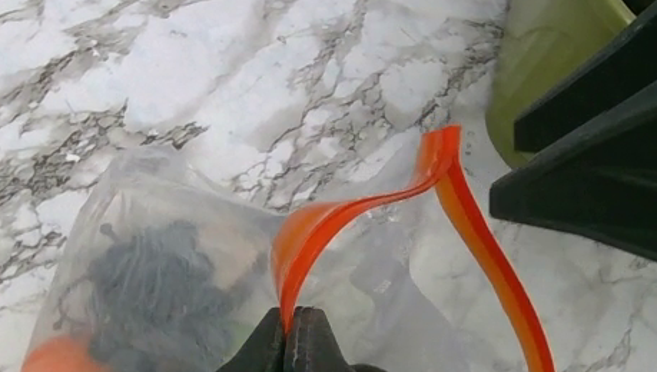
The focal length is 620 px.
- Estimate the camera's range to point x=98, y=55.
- Approximately 44.6 cm
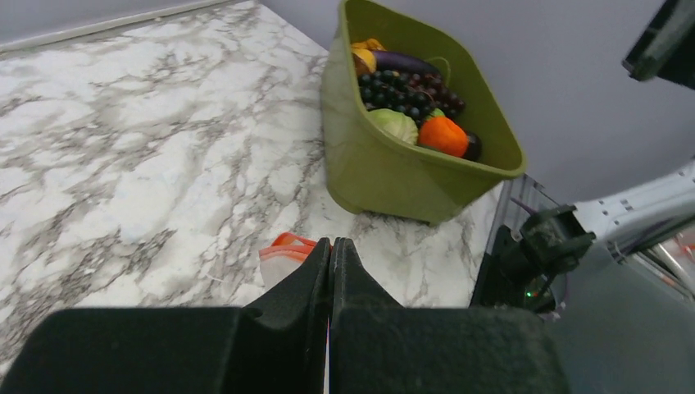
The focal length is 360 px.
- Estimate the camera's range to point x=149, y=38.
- Approximately 59.4 cm
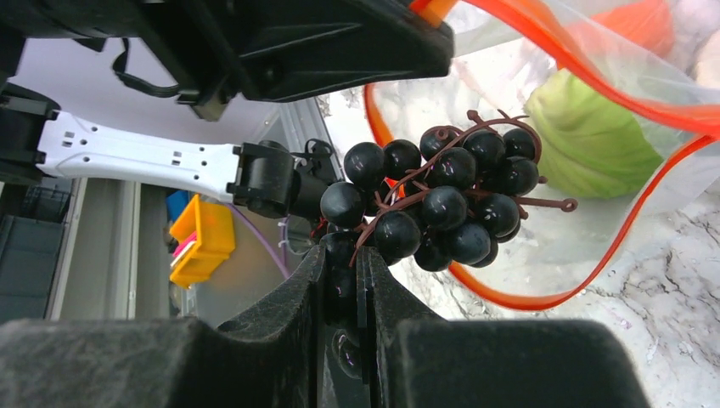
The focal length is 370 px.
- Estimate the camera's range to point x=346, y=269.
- Approximately 12.3 cm
